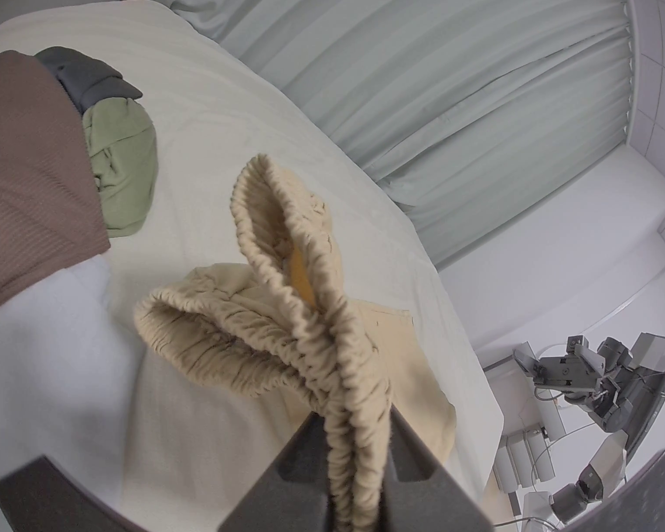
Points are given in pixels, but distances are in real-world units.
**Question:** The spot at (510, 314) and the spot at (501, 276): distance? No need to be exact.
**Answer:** About 36 cm.

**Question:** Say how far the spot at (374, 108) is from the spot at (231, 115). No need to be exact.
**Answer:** Roughly 89 cm in a straight line.

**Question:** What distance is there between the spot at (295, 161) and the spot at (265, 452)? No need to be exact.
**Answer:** I get 52 cm.

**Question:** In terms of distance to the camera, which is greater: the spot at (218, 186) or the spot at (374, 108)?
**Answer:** The spot at (374, 108), by depth.

